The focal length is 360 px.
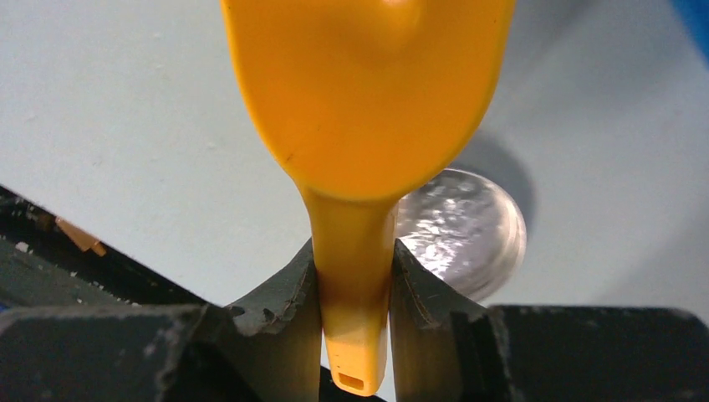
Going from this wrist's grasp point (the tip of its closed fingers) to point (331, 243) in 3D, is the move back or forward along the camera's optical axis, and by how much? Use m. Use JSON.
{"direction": "back", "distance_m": 0.049}

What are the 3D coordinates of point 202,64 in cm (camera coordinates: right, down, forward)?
(-7.2, -6.3, 16.6)

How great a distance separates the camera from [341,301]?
114 mm

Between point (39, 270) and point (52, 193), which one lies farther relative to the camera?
point (39, 270)

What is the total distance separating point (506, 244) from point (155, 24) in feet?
0.653

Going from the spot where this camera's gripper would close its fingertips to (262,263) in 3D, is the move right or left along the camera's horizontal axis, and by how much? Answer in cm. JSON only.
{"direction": "left", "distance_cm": 5.5}

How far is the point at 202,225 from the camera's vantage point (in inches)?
7.98

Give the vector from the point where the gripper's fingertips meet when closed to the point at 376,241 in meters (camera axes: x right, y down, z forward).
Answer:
(0.006, -0.007, -0.050)

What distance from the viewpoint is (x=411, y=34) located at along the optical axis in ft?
0.230

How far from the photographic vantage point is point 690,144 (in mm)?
163

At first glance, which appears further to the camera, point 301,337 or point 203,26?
point 203,26

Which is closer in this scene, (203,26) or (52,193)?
(203,26)

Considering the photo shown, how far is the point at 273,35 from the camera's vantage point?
7.7cm

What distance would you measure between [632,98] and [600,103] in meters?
0.013

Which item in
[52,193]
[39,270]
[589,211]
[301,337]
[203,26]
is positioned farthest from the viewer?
[39,270]

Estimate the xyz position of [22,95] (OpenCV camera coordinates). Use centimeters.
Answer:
(-16.8, -5.3, 17.9)

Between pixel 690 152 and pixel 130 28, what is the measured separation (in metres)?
0.263

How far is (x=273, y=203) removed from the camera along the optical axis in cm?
19.3

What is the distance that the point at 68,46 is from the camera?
0.167 meters

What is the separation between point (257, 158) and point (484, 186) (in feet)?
0.374

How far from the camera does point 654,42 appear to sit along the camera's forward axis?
5.81 inches

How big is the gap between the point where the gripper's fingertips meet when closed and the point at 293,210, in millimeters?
58

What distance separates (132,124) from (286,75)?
0.142 meters

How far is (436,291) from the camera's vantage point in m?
0.089

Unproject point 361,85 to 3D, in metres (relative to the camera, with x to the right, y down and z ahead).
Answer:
(0.001, -0.024, 0.075)

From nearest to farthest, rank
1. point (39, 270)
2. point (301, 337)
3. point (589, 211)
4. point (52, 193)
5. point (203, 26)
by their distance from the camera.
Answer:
point (301, 337) < point (203, 26) < point (589, 211) < point (52, 193) < point (39, 270)

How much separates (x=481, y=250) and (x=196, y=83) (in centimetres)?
16.6
